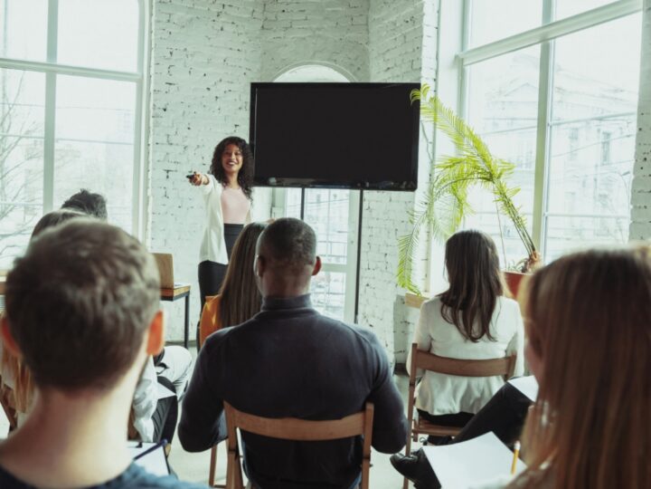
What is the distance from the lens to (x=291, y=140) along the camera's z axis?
12.1ft

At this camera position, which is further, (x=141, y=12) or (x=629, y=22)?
(x=141, y=12)

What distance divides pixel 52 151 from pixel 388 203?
2.99 metres

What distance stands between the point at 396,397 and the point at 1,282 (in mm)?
3922

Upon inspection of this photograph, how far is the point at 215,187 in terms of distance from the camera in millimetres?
4391

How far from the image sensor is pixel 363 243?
551cm

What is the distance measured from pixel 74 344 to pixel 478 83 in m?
4.63

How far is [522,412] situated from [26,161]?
4.77 metres

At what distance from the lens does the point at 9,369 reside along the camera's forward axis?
1.95 metres

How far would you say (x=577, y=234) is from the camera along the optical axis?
390 centimetres

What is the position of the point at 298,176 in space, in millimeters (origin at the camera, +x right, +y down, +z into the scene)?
(-162, -414, 3713)

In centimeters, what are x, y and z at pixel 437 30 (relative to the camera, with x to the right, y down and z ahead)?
(89, -171, 489)

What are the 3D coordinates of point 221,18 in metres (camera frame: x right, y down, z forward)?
(-0.94, -2.06, 5.58)

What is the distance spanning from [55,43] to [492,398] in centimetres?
492

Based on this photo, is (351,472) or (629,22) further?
(629,22)

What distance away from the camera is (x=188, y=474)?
301 centimetres

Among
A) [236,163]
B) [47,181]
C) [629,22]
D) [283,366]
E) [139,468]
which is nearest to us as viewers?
[139,468]

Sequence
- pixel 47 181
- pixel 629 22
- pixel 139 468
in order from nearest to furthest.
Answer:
pixel 139 468
pixel 629 22
pixel 47 181

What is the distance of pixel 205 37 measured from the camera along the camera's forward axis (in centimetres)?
552

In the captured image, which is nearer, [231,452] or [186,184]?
[231,452]

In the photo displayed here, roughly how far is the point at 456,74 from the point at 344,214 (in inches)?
68.3

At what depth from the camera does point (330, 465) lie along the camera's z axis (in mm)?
1708

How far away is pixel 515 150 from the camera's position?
14.6 ft
